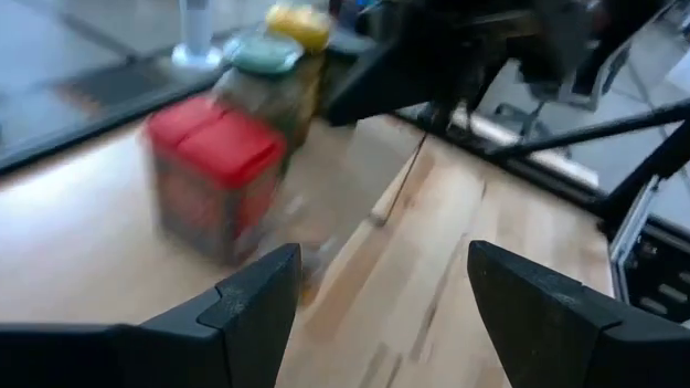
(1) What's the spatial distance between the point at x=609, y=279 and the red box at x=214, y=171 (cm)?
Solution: That's roughly 60.7 cm.
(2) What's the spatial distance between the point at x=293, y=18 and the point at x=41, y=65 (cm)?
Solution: That's roughly 234.5 cm.
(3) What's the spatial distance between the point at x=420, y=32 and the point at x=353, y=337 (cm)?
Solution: That's roughly 29.6 cm.
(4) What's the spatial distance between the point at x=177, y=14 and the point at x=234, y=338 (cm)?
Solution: That's roughly 341.0 cm.
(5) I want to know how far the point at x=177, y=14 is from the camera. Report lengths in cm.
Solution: Estimated at 285.2 cm.
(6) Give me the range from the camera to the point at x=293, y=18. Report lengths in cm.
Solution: Its depth is about 26.2 cm.
